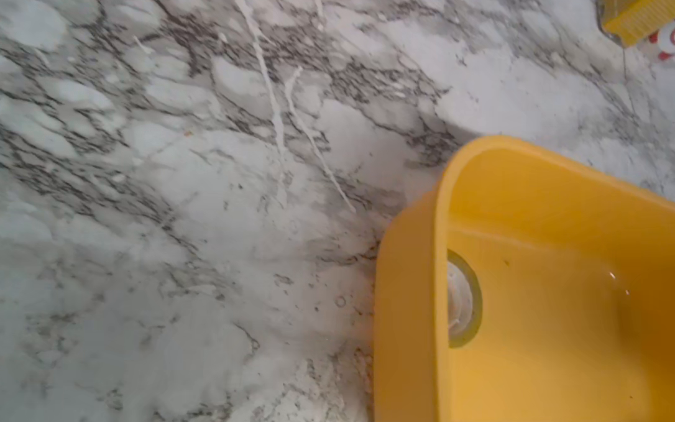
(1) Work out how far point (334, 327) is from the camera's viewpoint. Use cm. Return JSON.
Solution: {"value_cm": 19.0}
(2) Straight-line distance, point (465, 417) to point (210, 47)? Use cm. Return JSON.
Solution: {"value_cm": 21.2}
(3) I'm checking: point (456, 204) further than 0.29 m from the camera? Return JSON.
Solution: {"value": false}
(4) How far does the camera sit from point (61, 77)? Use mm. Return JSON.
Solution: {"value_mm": 166}
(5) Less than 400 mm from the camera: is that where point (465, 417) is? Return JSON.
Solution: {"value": true}
